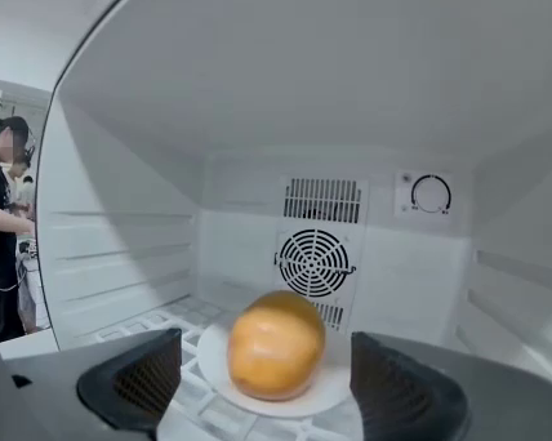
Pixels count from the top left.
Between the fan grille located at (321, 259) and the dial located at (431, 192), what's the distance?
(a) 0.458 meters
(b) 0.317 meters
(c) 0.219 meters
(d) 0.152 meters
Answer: (d) 0.152 meters
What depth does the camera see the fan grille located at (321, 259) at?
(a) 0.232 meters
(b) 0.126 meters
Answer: (a) 0.232 meters
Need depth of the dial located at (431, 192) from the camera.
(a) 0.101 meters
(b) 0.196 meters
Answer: (b) 0.196 meters
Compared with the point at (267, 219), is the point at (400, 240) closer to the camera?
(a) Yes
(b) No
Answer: (a) Yes
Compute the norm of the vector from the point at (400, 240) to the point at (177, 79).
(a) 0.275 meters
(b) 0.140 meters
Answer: (a) 0.275 meters
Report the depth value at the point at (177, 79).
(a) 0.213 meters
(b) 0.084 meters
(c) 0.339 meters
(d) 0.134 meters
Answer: (d) 0.134 meters
